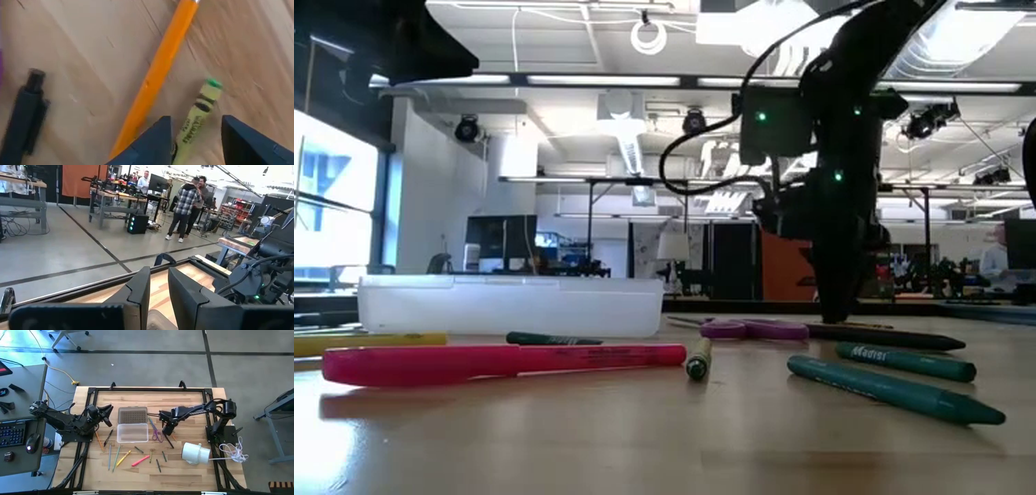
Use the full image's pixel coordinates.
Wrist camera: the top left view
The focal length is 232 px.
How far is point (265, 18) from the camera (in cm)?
10.3
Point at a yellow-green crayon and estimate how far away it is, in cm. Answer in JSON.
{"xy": [197, 121], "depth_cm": 11.1}
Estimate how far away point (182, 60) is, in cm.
10.6
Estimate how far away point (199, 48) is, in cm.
10.5
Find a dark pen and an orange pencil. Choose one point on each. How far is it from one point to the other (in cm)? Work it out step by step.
Dark pen: at (22, 121), depth ≈ 10.5 cm
Orange pencil: at (164, 63), depth ≈ 10.1 cm
Difference across the image ≈ 7.0 cm
Depth difference = 10.5 - 10.1 = 0.4 cm
Distance = sqrt(difference across the image^2 + depth difference^2) = sqrt(7.0^2 + 0.4^2) = 7.0 cm
